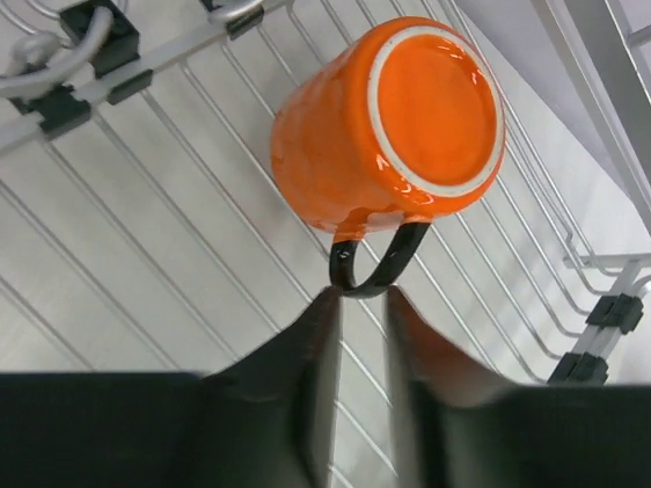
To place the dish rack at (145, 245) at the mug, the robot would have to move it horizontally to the right in the image.
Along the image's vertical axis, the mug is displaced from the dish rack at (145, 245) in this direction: up.
